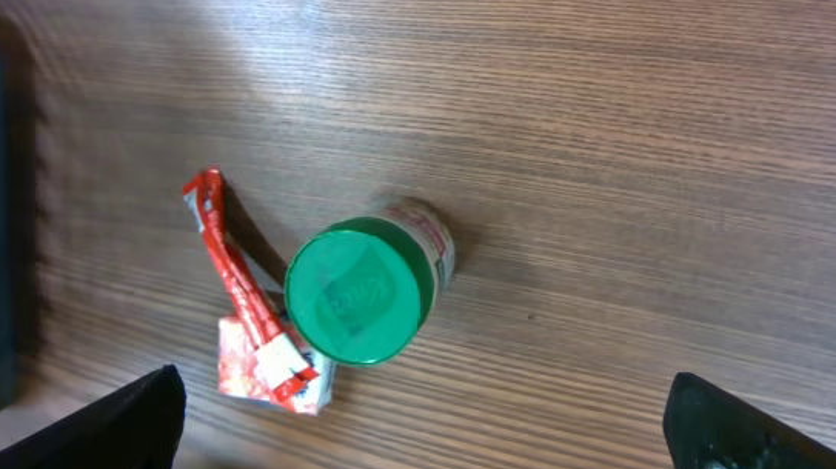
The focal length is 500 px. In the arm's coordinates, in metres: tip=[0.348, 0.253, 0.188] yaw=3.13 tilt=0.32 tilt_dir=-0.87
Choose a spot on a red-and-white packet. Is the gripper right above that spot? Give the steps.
Red-and-white packet: at (284, 369)
Going straight down, the gripper lands at: (501, 210)
Offset right in the image ≈ -0.122 m
Offset up in the image ≈ -0.095 m
Image right, in the arm's axes = (cos(yaw), sin(yaw)) = (cos(3.13), sin(3.13)) = (-1.000, 0.012)
Image up, in the arm's axes = (-sin(yaw), cos(yaw)) = (-0.012, -1.000)
Move = offset right · image right + offset up · image up = -0.122 · (-1.000, 0.012) + (-0.095) · (-0.012, -1.000) = (0.123, 0.094) m
New position = tip + move = (0.348, 0.253) + (0.123, 0.094) = (0.471, 0.347) m
Distance to move = √(0.123² + 0.094²) = 0.155 m
Lined up (within 0.02 m)? 0.155 ≥ 0.02, so no
